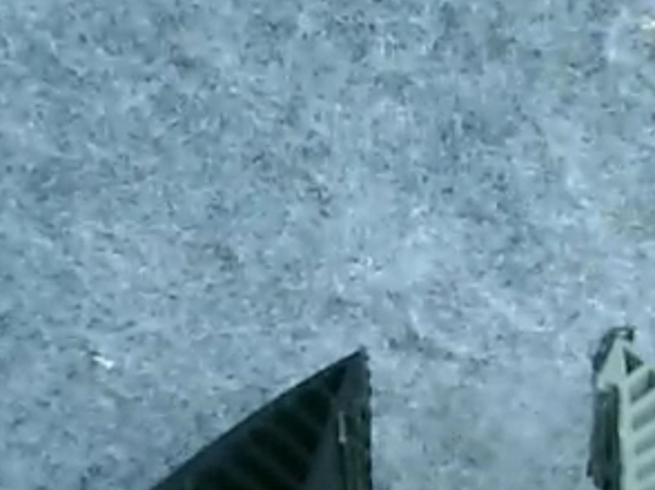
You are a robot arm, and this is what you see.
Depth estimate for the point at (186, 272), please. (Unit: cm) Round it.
Approximately 15 cm.
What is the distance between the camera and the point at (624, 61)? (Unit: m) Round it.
The camera is 0.13 m from the point at (624, 61).
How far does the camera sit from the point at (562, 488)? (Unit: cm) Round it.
Roughly 15 cm.
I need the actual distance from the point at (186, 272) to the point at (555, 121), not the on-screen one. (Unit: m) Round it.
Looks like 0.06 m.
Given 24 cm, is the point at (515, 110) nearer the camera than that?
Yes
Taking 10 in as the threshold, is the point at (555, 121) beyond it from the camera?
No
